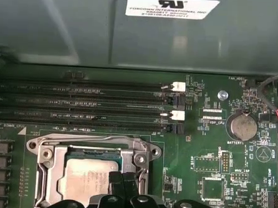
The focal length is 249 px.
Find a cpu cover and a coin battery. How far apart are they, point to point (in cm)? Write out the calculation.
Cpu cover: pixel (127, 158), depth ≈ 18.2 cm
Coin battery: pixel (243, 126), depth ≈ 18.6 cm
Offset in the image plane ≈ 9.1 cm
Depth offset = 18.6 - 18.2 = 0.4 cm
Total distance = √(offset in the image plane² + depth offset²) = √(9.1² + 0.4²) = 9.1 cm
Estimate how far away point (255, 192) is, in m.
0.188
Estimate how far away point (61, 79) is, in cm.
19.4
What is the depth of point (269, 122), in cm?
19.2
